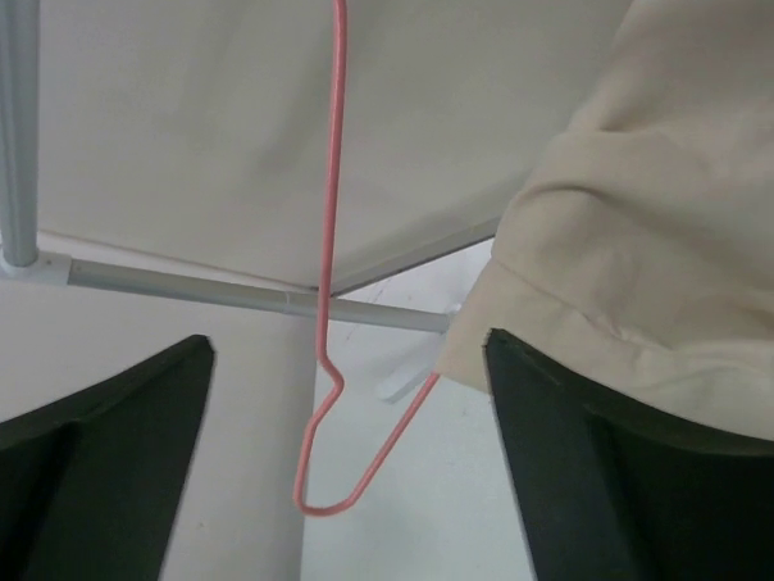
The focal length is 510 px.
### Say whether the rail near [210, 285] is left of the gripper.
yes

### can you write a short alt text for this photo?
a gripper's view of a pink wire hanger and some beige cloth near a grey pole frame.

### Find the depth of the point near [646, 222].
20.5 cm

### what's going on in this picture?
two dark gripper fingers point towards a bent pink wire with beige fabric hanging on it, in front of a grey tubular frame and pale walls.

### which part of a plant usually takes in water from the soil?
the roots

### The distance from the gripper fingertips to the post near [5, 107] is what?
18.2 cm

